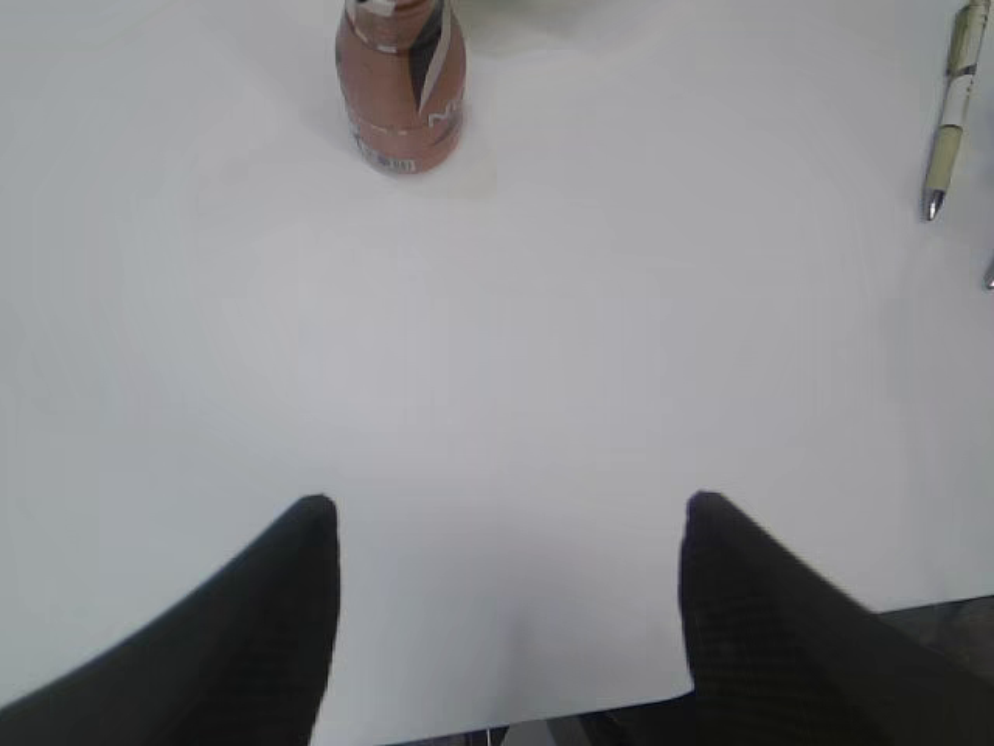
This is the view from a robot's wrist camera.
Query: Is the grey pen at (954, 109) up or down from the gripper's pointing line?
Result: up
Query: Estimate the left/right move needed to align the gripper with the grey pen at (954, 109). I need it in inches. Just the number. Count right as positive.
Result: 9.8
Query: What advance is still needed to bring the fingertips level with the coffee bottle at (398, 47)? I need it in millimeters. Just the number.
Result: 218
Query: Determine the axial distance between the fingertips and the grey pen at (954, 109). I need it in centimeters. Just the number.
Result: 34.9
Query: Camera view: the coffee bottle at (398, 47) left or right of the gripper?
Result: left
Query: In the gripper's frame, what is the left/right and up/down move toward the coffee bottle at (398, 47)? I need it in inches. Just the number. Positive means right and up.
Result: [-1.7, 2.9]
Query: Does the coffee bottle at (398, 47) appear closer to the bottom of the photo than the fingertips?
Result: no
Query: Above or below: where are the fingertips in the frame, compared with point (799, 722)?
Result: above
